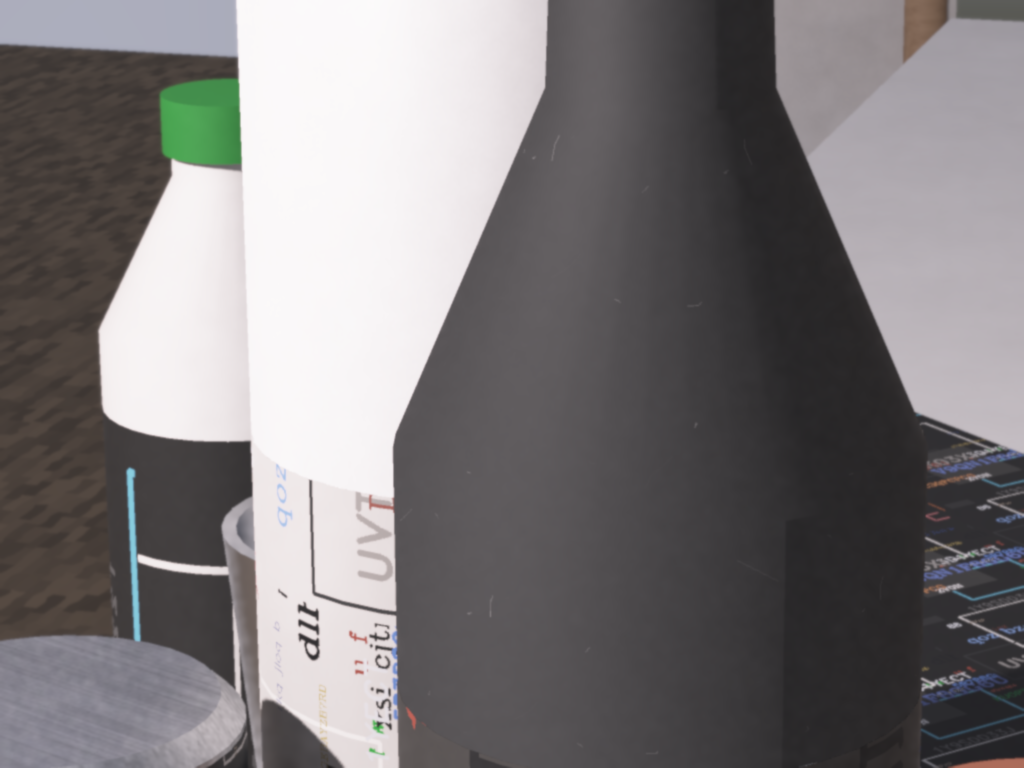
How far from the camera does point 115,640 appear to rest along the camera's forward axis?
1.895 feet

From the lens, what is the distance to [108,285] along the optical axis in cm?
423.0

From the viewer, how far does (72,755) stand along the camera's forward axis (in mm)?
530

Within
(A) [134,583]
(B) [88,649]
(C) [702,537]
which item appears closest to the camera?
(C) [702,537]

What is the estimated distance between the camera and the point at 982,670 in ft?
2.43

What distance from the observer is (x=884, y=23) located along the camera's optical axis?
2.16 meters

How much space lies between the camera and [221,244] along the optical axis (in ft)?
2.41

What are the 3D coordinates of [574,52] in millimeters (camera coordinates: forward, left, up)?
(448, -8, 45)

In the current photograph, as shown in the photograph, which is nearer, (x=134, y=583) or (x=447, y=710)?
(x=447, y=710)

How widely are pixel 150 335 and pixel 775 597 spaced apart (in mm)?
317

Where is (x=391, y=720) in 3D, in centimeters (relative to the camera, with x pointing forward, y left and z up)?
(55.9, 2.0, -5.6)

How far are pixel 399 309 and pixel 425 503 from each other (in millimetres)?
85

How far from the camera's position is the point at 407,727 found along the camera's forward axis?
1.558ft

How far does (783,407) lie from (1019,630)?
0.34 meters

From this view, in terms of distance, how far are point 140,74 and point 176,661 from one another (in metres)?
5.00

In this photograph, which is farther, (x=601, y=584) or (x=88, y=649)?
(x=88, y=649)

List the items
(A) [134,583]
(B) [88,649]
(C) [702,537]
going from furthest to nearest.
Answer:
(A) [134,583], (B) [88,649], (C) [702,537]

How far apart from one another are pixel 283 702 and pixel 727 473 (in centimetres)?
16.0

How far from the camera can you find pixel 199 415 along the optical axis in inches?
28.93

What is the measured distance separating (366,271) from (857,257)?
0.79 meters

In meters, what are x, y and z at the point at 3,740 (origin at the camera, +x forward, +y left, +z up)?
(0.536, 0.082, -0.057)

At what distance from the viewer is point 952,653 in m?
0.75

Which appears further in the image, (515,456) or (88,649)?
(88,649)
